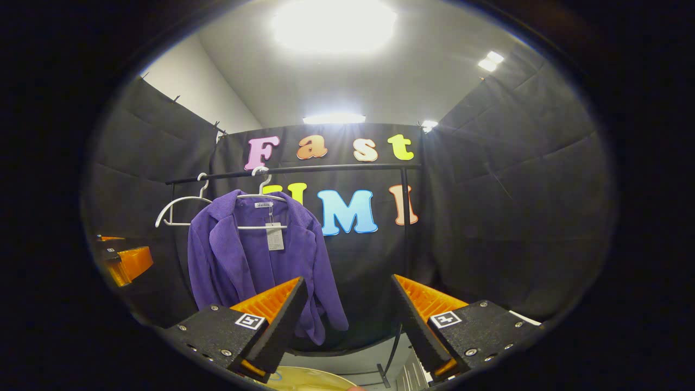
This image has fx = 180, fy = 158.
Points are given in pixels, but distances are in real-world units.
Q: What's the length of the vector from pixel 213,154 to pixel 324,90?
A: 1777 mm
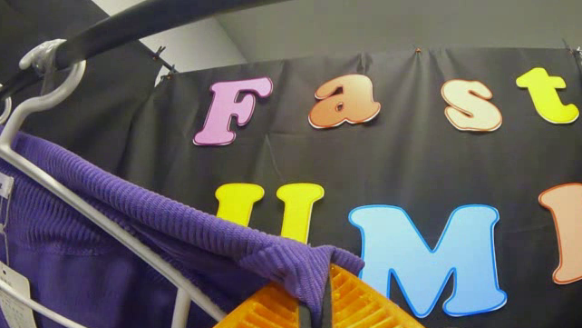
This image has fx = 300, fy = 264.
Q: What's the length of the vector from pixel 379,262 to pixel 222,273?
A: 481 mm
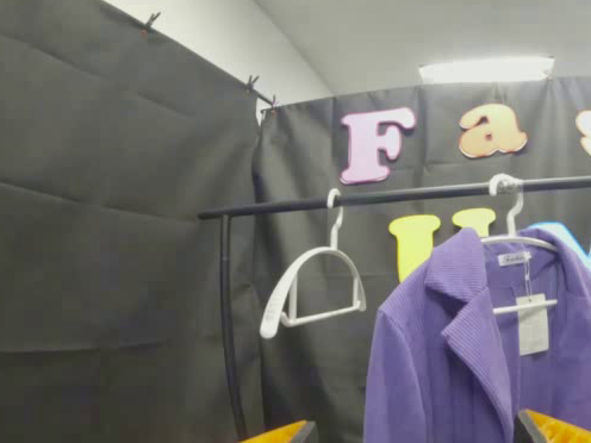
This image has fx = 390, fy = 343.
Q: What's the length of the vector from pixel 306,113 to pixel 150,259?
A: 758 mm
